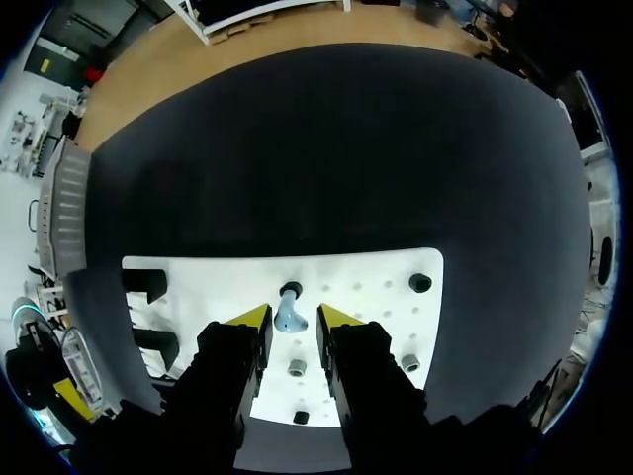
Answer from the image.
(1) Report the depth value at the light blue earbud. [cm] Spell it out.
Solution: Ten centimetres.
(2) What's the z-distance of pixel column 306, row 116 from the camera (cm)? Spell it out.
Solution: Fourteen centimetres.
